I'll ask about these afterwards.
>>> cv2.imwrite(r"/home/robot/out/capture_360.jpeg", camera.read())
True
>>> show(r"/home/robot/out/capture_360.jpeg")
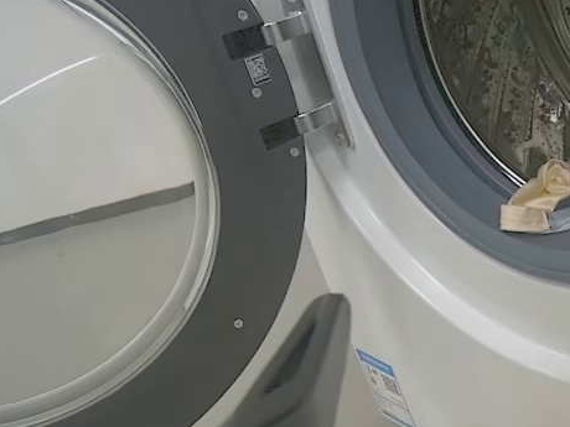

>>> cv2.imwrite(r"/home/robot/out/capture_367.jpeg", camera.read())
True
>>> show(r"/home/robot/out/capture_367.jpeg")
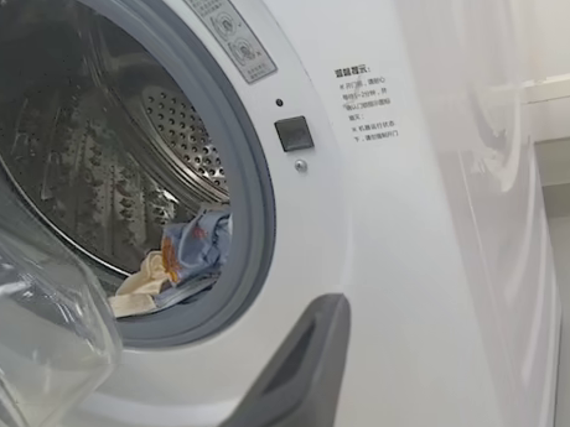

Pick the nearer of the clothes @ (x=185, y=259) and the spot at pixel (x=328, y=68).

Weighing the clothes @ (x=185, y=259) against the spot at pixel (x=328, y=68) for camera distance, the nearer is the spot at pixel (x=328, y=68).

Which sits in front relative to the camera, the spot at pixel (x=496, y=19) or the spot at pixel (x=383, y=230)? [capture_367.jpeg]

In the comparison between the spot at pixel (x=496, y=19) and the spot at pixel (x=383, y=230), the closer to the camera is the spot at pixel (x=383, y=230).

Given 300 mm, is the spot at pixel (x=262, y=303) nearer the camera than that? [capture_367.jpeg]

No

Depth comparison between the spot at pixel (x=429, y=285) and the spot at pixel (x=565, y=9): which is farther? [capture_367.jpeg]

Of the two, the spot at pixel (x=429, y=285) and the spot at pixel (x=565, y=9), the farther is the spot at pixel (x=565, y=9).

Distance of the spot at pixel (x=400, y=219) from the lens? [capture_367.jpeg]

In camera coordinates, the spot at pixel (x=400, y=219) has a depth of 402 mm.

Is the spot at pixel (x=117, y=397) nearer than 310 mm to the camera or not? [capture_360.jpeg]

No

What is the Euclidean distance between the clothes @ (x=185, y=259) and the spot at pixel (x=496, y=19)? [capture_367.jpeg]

The estimated distance from the spot at pixel (x=496, y=19) to the clothes @ (x=185, y=259) is 394 mm.

